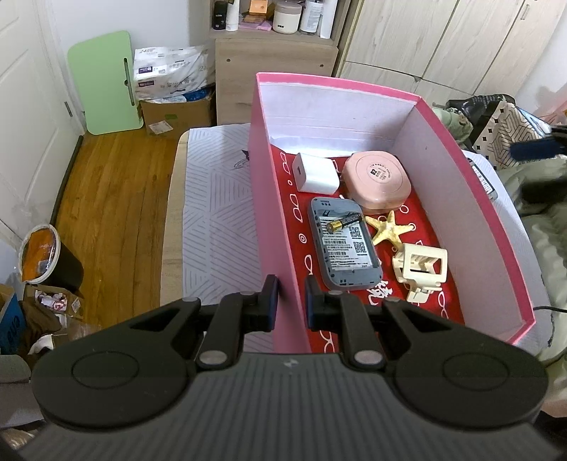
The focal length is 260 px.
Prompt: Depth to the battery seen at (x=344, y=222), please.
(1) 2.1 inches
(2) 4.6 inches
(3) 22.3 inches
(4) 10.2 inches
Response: 4

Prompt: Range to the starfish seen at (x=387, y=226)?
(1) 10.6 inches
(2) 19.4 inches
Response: 1

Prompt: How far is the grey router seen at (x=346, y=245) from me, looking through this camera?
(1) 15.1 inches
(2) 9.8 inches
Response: 2

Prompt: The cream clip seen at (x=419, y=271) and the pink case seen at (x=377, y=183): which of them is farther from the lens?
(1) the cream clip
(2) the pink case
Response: 2

